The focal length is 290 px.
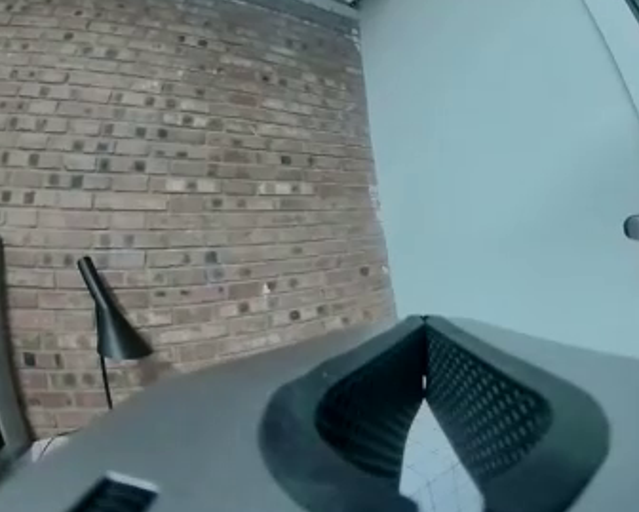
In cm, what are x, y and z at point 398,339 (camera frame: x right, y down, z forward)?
(2.5, 2.9, 9.8)

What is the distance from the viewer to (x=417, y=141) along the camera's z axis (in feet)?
3.326

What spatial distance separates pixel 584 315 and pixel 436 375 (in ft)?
2.489

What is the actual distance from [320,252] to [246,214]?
0.311 meters

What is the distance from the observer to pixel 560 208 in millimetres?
558

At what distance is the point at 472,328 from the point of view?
865 mm

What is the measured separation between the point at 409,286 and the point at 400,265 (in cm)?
9.9

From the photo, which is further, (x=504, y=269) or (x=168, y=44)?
(x=168, y=44)

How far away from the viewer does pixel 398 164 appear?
113.7 centimetres

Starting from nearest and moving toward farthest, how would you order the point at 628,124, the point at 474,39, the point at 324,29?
the point at 628,124
the point at 474,39
the point at 324,29

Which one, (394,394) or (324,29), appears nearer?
(394,394)

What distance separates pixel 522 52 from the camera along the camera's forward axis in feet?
1.778

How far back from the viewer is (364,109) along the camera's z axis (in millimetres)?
1279

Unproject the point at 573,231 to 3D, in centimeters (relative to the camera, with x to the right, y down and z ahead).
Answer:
(61.9, -2.5, 53.6)

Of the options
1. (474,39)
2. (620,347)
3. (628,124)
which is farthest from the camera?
(474,39)

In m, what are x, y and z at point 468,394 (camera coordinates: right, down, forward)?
(0.044, 0.048, 0.085)

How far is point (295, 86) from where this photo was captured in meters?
1.147

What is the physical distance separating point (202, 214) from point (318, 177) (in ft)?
1.518

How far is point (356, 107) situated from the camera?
1.264m

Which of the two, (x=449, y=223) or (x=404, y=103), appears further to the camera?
(x=404, y=103)

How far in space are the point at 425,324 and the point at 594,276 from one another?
2.396 ft

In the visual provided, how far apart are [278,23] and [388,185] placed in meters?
0.952

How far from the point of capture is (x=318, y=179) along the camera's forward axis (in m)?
1.174
